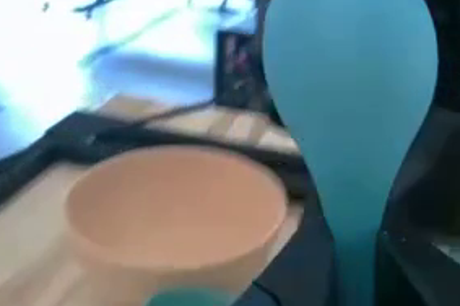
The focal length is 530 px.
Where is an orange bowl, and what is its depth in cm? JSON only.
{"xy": [176, 209], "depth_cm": 41.7}
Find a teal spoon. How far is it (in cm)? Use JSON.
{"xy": [348, 25], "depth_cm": 9.8}
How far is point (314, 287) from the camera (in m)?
0.07
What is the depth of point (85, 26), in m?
3.95
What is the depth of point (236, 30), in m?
2.49
